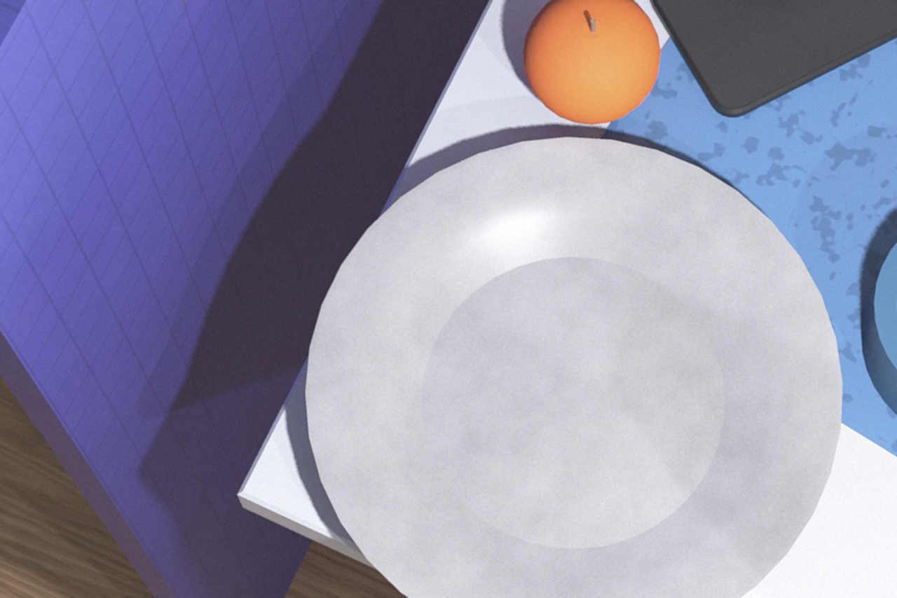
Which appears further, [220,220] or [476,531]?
[220,220]

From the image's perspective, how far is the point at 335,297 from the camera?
3.843ft

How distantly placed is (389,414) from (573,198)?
12.8 cm

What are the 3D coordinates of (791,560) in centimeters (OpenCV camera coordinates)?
(14.9, 11.4, 115.5)

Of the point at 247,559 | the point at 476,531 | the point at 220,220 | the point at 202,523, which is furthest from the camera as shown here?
the point at 247,559

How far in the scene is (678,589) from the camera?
1.13 meters

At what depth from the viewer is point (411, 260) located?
1.19 m

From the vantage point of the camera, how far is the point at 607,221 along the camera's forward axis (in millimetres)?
1193

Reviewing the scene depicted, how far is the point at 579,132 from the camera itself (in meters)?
1.22

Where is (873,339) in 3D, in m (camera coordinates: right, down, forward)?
(0.183, 0.017, 1.148)

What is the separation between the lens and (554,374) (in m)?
1.18

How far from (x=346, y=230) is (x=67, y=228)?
49.7 cm

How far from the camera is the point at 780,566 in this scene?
1154 mm

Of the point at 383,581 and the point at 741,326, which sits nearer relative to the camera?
the point at 741,326

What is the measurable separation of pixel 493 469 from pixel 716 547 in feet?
0.34

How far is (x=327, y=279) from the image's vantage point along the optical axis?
60.64 inches

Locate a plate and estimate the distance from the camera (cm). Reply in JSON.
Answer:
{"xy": [574, 381], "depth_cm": 117.7}

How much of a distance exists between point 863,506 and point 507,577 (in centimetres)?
16.0
